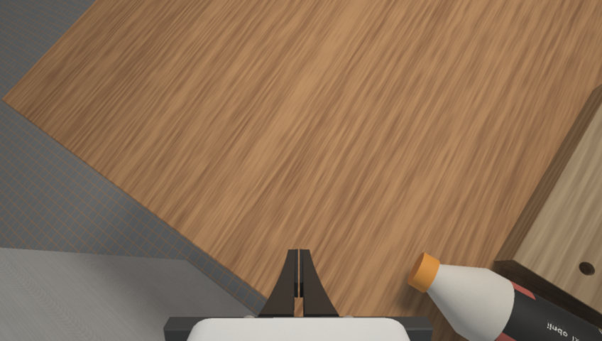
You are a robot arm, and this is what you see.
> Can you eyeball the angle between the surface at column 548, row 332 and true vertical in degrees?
~82°.
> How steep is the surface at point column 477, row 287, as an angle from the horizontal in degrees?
~32°.
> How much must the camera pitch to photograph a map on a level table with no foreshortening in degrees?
~23°.
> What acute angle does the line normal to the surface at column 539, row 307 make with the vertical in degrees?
~36°.
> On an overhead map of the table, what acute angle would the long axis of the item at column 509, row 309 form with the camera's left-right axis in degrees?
~32°.
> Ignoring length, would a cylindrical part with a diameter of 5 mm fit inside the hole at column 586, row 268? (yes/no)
Yes.
